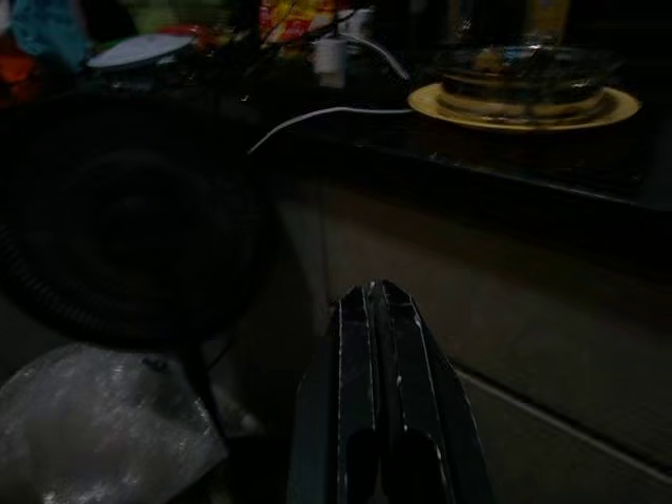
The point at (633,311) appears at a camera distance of 327 millimeters.
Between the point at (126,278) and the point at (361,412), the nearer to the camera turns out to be the point at (361,412).
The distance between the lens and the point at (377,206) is 458 millimeters.
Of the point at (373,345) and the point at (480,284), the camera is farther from the point at (480,284).
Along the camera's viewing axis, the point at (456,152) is 376 millimeters out.
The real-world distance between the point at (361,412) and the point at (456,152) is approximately 341 millimeters.
